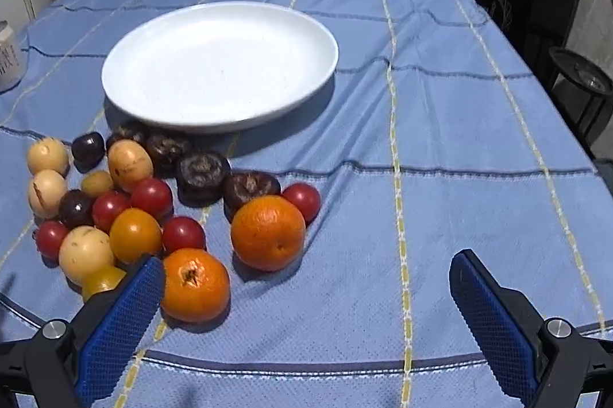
> Quick check: width of the orange at (267, 229)?
Around 4.6 cm
> The orange at (267, 229) or the blue checked cloth, farther from camera?
The blue checked cloth
